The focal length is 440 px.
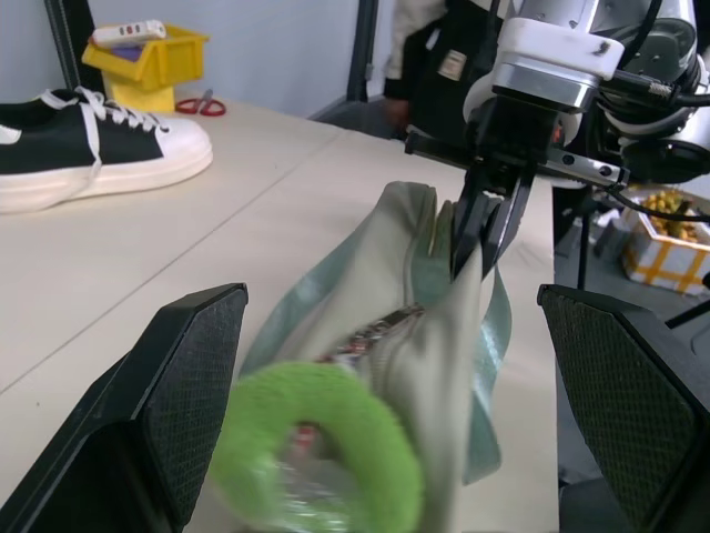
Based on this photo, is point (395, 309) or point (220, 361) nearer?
point (220, 361)

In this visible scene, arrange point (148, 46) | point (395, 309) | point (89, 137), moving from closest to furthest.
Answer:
1. point (395, 309)
2. point (89, 137)
3. point (148, 46)

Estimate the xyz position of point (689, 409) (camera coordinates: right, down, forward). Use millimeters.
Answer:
(46, 19, 60)

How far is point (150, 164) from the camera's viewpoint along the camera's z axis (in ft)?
1.722

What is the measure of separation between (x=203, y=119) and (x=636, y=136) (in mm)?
662

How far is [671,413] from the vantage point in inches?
2.39

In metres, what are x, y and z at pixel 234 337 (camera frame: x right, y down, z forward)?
(-0.026, 0.014, 0.093)

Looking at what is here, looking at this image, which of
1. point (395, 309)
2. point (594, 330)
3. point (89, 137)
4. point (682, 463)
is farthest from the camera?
point (89, 137)

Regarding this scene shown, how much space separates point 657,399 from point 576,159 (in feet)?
0.667

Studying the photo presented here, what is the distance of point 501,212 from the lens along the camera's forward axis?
241mm

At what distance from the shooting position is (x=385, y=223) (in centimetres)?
26.1

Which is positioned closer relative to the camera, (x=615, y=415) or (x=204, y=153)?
(x=615, y=415)

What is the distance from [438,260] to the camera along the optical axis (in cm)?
25.4

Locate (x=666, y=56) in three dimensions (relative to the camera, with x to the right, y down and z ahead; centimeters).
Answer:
(20.0, -13.8, 27.7)

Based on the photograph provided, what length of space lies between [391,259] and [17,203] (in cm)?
43.9

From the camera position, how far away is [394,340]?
0.576ft

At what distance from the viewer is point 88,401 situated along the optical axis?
6.1 centimetres

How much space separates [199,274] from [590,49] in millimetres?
359

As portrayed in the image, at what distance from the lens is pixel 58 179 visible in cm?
47.0

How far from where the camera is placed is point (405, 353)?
0.167 metres

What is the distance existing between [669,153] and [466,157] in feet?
0.656

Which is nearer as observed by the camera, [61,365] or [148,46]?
[61,365]
